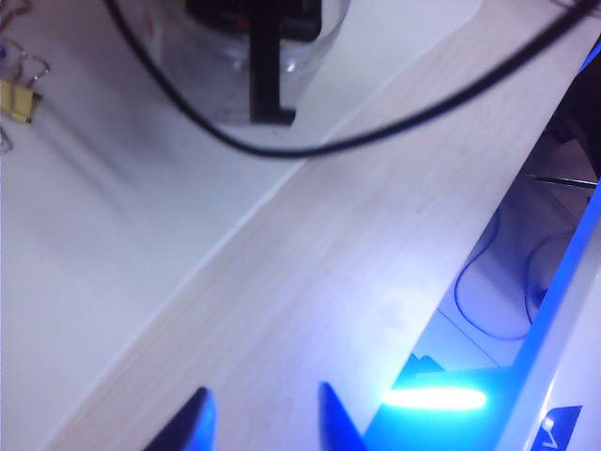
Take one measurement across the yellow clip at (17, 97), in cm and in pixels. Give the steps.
Real size ≈ 1.5 cm
Opposite edges: (10, 117), (21, 87)
Apparent size = sqrt((21 - 10)^2 + (117 - 87)^2) = 32 px
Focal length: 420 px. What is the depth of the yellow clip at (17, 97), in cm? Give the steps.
Depth = focal length * real size / apparent size = 420 * 1.5 / 32 = 19.7 cm
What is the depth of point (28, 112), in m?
0.208
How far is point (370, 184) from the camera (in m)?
0.344
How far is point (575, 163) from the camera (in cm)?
152.1
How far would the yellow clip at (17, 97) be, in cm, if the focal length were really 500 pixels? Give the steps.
Depth = focal length * real size / apparent size = 500 * 1.5 / 32 = 23.4 cm
